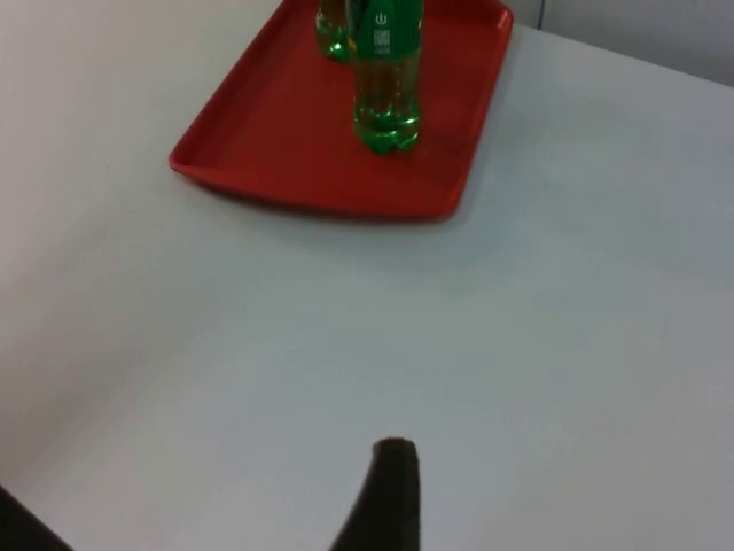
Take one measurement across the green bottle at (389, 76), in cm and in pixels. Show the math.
Actual span: about 5.2 cm
Endpoints: (356, 76), (418, 76)
Apparent span = 418 - 356 = 62 px
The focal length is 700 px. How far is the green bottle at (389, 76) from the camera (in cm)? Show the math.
Depth = focal length * actual span / apparent span = 700 * 5.2 / 62 = 58.7 cm
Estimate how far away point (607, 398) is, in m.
0.448
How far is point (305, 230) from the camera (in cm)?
56.8
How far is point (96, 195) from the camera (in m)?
0.609
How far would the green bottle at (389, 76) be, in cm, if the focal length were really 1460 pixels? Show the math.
Depth = focal length * actual span / apparent span = 1460 * 5.2 / 62 = 122.5 cm
